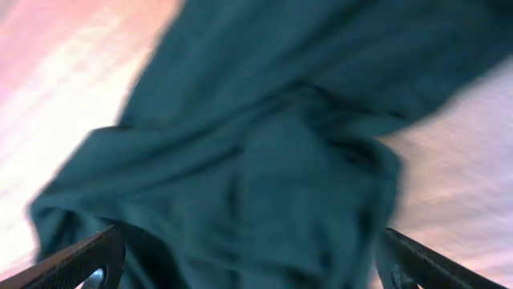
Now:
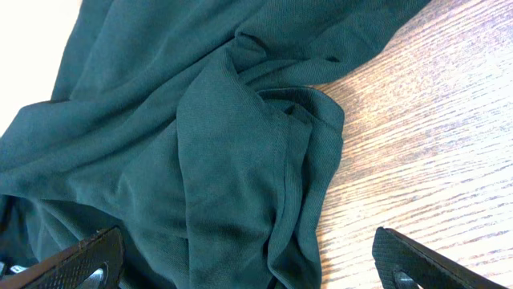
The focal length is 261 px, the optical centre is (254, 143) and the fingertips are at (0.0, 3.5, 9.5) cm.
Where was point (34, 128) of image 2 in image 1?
[99, 151]
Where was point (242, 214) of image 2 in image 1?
[299, 256]
